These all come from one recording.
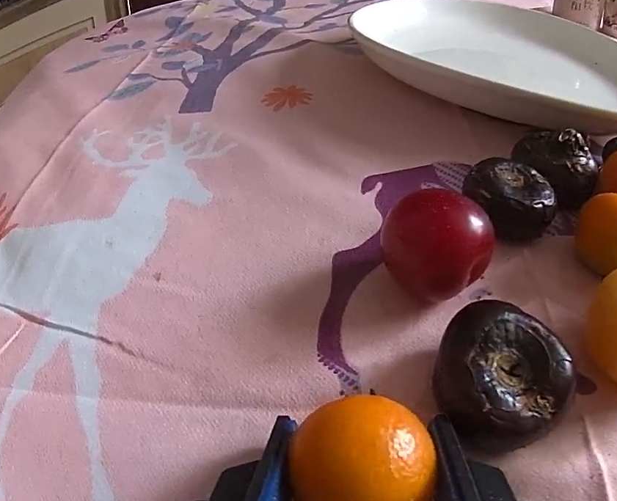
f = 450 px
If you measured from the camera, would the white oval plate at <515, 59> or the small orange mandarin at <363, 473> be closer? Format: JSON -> {"value": "small orange mandarin"}
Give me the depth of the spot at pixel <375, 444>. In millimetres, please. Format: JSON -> {"value_mm": 89}
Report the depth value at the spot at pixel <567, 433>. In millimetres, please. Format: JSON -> {"value_mm": 111}
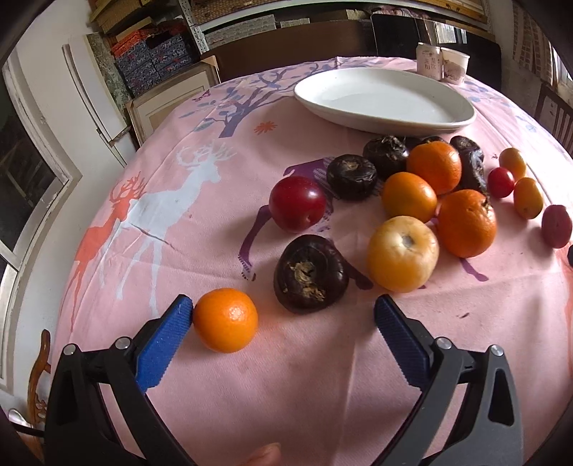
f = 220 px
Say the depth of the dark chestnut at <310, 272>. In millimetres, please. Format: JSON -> {"value_mm": 119}
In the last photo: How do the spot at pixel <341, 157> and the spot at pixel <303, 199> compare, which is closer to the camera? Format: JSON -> {"value": "spot at pixel <303, 199>"}
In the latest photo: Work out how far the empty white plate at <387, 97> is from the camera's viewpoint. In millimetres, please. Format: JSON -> {"value_mm": 262}
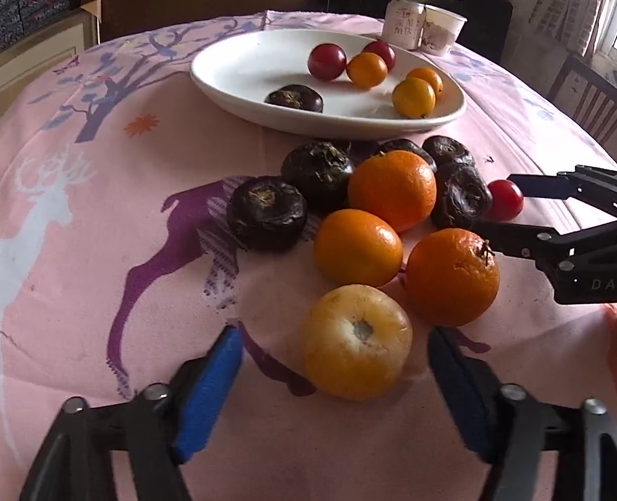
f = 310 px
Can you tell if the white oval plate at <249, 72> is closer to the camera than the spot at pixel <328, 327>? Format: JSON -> {"value": false}
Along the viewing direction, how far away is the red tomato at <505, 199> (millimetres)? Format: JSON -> {"value_mm": 168}
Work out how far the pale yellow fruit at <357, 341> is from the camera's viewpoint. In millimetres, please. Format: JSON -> {"value_mm": 98}
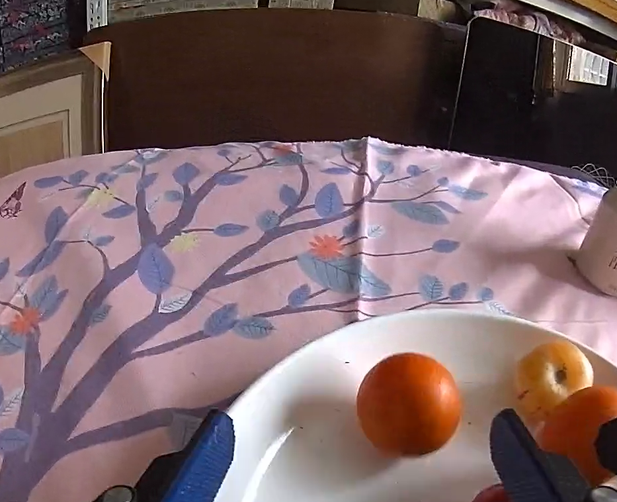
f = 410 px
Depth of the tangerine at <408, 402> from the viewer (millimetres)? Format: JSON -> {"value_mm": 142}
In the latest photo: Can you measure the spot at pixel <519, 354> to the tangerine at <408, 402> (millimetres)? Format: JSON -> {"value_mm": 94}
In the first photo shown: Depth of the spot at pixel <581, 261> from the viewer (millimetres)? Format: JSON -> {"value_mm": 165}
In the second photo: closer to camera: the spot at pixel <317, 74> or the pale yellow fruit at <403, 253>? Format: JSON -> {"value": "pale yellow fruit at <403, 253>"}
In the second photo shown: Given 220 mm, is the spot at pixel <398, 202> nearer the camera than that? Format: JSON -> {"value": true}
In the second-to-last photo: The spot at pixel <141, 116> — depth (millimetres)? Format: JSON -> {"value_mm": 232}
